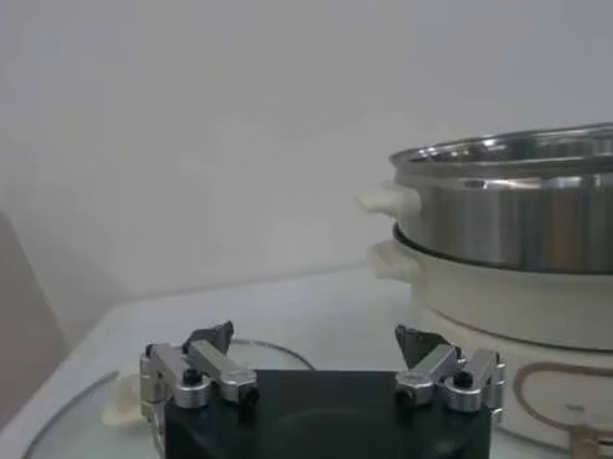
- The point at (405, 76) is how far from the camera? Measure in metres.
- That's 0.674m.
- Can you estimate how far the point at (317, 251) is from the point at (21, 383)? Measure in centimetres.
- It comes to 60.5cm.
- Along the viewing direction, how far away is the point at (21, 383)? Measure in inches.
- The point at (21, 383) sits about 29.5in away.
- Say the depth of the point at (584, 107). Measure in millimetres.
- Estimated at 700mm.
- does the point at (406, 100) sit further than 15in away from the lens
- yep
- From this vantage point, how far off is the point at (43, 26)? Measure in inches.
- It's about 23.9in away.
